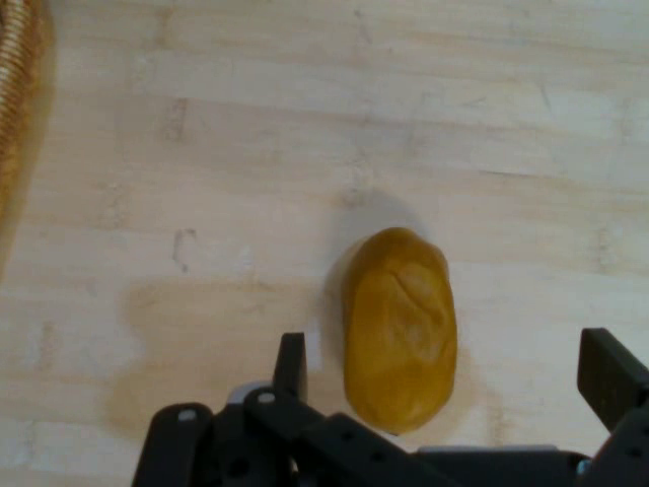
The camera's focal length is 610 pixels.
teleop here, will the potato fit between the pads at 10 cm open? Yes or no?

yes

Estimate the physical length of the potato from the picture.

9.4 cm

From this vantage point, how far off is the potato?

26.5 cm

